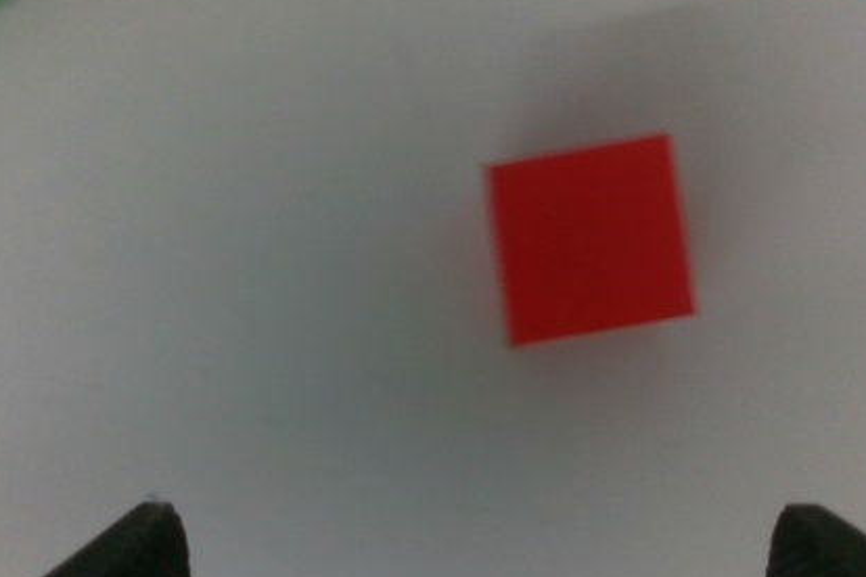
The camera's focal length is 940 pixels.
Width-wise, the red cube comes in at 47mm.
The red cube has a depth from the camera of 242mm.
